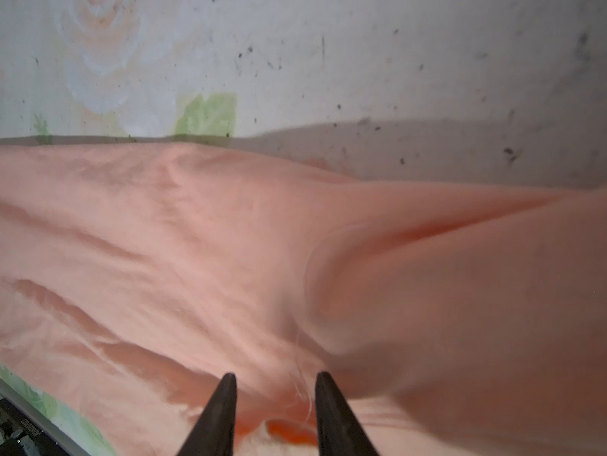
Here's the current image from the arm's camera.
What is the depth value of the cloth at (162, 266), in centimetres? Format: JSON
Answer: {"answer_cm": 13.3}
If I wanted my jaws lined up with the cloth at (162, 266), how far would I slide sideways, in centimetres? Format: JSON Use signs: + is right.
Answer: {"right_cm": -5.7}
